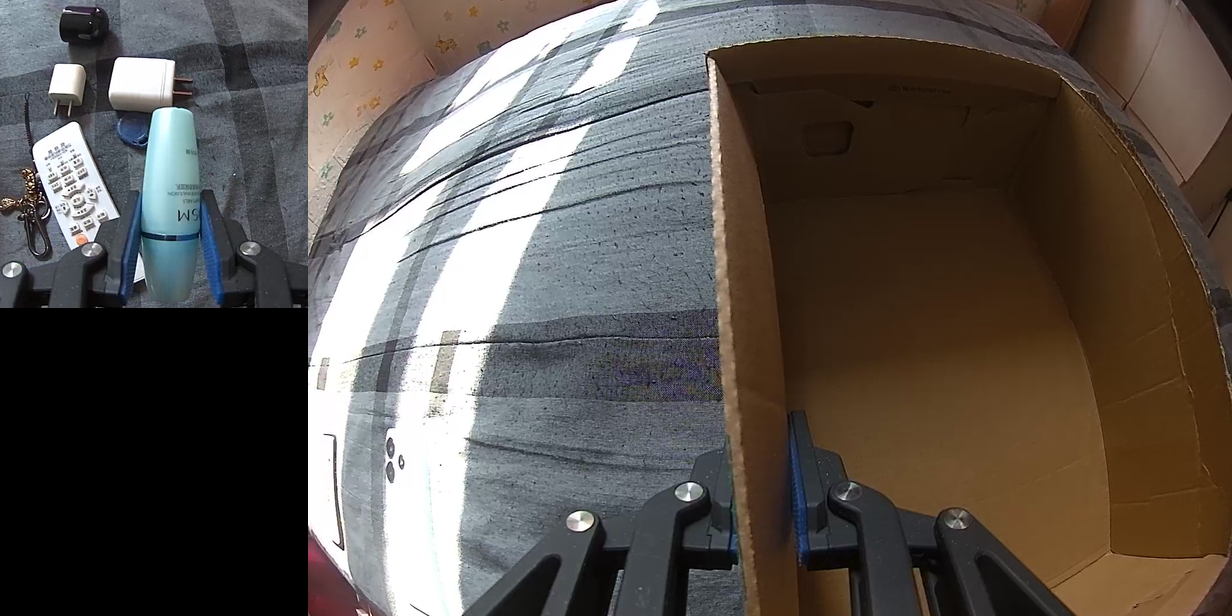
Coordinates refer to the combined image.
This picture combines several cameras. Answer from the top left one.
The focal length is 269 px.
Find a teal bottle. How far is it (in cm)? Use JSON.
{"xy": [172, 197], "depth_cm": 10.5}
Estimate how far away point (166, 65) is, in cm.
21.1
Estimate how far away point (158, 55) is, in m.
0.238
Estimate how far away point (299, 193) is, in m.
0.192
